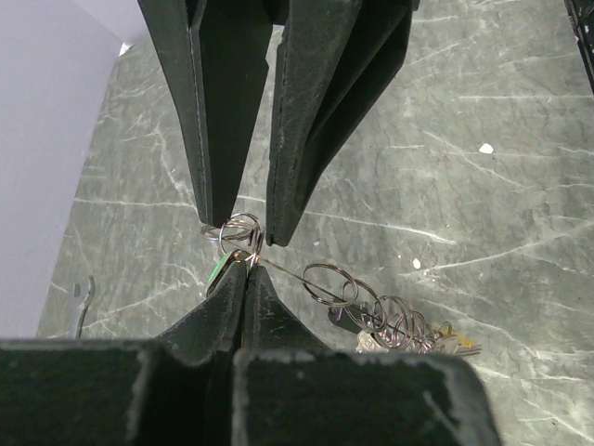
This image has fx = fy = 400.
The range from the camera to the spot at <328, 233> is 38 cm.
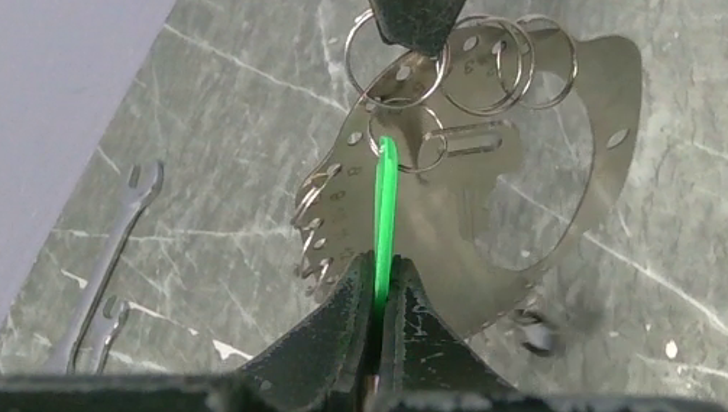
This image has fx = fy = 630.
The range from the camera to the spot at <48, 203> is 64 cm.
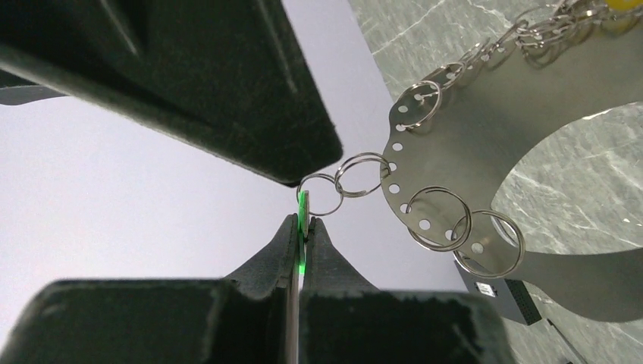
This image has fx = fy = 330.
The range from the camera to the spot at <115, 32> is 5 cm.
